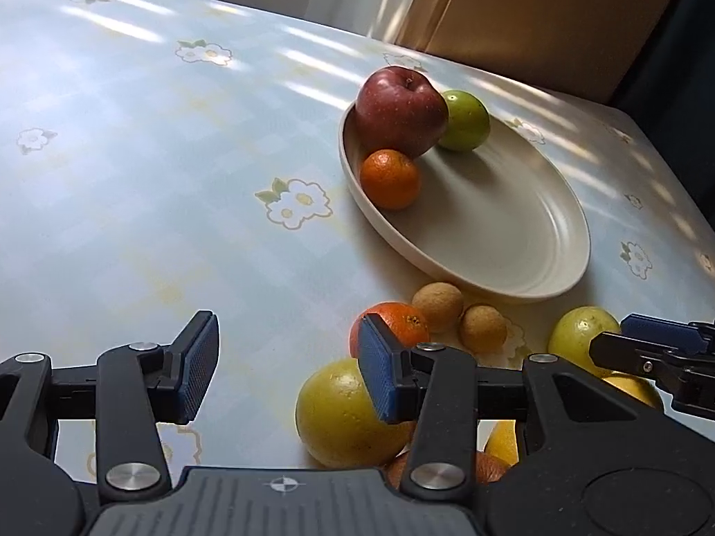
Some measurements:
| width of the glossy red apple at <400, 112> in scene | 0.061 metres |
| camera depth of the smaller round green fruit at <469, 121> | 0.362 metres |
